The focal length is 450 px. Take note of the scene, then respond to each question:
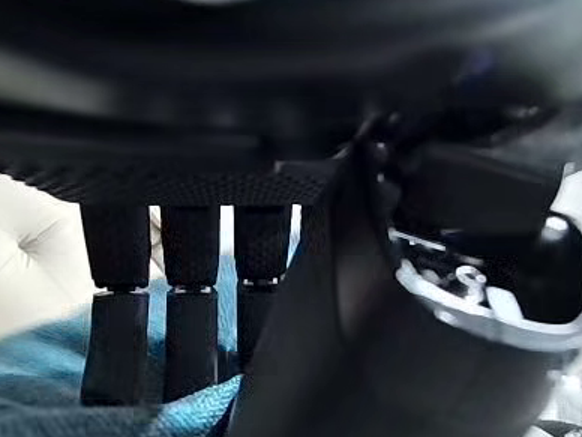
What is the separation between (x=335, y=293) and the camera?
6.3 cm

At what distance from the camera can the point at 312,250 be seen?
2.68 inches

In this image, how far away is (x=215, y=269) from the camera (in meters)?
0.14

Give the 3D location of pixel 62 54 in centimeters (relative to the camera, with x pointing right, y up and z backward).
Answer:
(-2.7, 2.0, -5.4)

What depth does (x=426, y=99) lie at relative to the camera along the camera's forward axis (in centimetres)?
6.6

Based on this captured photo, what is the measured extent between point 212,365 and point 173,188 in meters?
0.07

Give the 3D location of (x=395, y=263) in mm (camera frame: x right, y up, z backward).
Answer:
(13, -6, -58)

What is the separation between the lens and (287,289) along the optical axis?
2.92 inches

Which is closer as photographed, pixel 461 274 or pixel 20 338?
pixel 461 274

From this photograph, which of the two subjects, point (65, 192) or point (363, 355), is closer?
point (363, 355)

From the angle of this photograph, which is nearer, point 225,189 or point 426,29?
point 426,29

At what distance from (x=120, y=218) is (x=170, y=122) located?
0.199ft

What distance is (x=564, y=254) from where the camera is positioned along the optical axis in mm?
71

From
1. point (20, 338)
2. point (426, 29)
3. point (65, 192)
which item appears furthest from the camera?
point (20, 338)

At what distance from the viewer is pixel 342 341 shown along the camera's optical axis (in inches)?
2.40

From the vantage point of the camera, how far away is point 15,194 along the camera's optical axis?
68.7cm

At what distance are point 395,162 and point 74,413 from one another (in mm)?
87

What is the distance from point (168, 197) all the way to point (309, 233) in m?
0.03

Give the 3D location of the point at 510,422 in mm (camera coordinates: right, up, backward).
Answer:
(29, -27, -62)

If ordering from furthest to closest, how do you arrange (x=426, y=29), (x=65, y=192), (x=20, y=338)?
1. (x=20, y=338)
2. (x=65, y=192)
3. (x=426, y=29)

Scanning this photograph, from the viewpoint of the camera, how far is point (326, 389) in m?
0.06

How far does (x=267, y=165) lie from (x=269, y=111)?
0.01m
